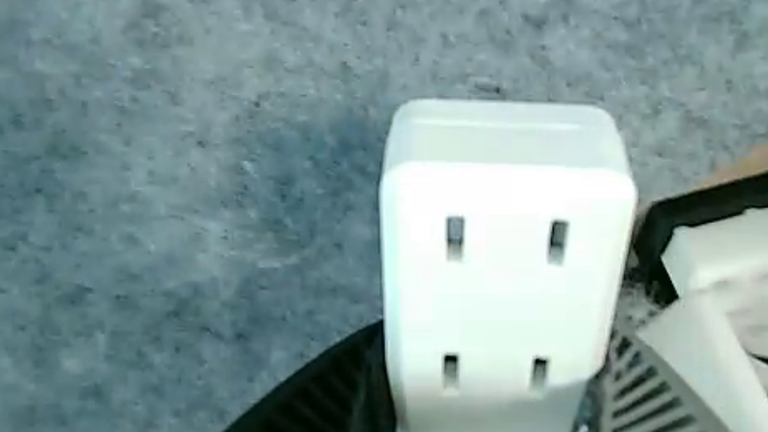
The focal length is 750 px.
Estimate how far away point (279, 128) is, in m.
0.154
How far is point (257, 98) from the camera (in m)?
0.151
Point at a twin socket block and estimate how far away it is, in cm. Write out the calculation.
Position in the image: (505, 243)
Endpoints: (382, 271), (620, 282)
Apparent size = √((620 - 382)² + (282 - 271)²) = 238 px
Physical size ≈ 3.4 cm
Depth = focal length × physical size / apparent size = 750 × 3.4 / 238 = 10.7 cm
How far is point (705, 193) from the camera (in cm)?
16.4
